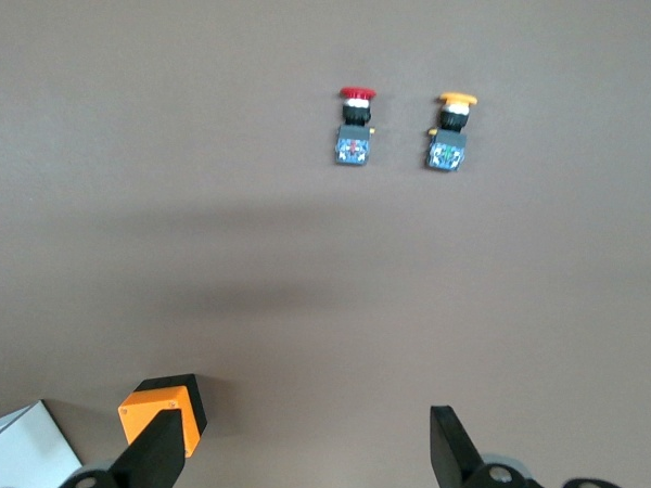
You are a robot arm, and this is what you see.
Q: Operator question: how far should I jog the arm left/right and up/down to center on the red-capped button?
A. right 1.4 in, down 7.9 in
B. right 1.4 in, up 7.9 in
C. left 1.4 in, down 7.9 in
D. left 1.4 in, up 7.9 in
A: B
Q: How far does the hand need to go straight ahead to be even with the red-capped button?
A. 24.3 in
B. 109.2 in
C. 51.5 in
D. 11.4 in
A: D
